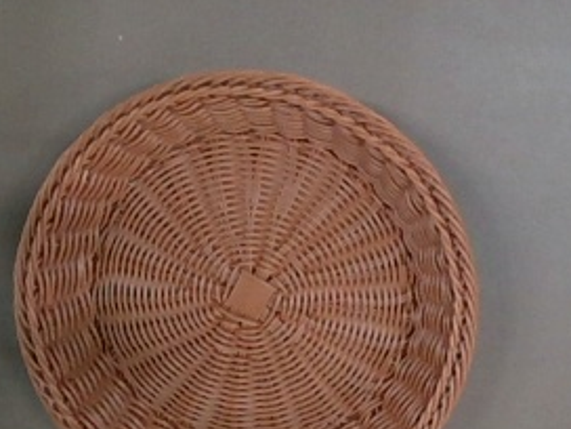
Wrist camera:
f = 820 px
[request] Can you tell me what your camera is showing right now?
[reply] A round, reddish-brown woven basket sits empty on a plain grey surface, with its lower edge cut off by the frame.
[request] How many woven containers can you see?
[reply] Just one
[request] distance camera the point at (x=494, y=404)
[reply] 0.561 m.
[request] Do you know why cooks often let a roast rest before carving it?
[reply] Resting helps the meat hold on to its juices when it is sliced.
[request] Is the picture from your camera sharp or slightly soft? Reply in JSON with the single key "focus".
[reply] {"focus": "slightly soft"}
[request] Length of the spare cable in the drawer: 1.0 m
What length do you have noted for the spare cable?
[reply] 1.0 m
[request] What is the distance between the camera and the round reddish-brown wicker basket at (x=246, y=297)?
[reply] 0.555 m.
